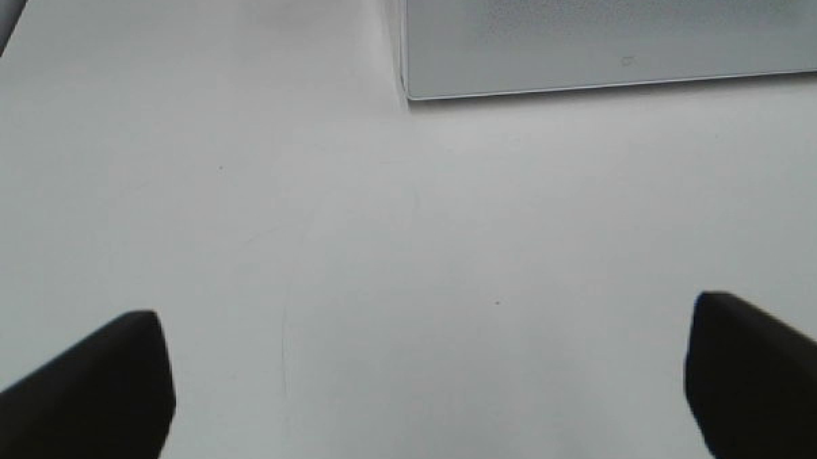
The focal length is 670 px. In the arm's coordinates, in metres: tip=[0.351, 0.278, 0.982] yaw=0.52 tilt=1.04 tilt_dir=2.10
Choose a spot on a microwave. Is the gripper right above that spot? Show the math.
Microwave: at (504, 4)
Spot straight below the gripper: below the picture
Gap right in the picture ≈ 0.057 m
Gap up in the picture ≈ 0.382 m
Picture right, in the arm's axes = (cos(yaw), sin(yaw)) = (cos(0.52), sin(0.52)) = (0.868, 0.497)
Picture up, in the arm's axes = (-sin(yaw), cos(yaw)) = (-0.497, 0.868)
Move = gap right · picture right + gap up · picture up = 0.057 · (0.868, 0.497) + 0.382 · (-0.497, 0.868) = (-0.140, 0.360) m
Goal = tip + move = (0.351, 0.278) + (-0.140, 0.360) = (0.211, 0.638) m
Length of the move = √((-0.140)² + 0.360²) = 0.386 m
Lined up (within 0.02 m)? 0.386 ≥ 0.02, so no
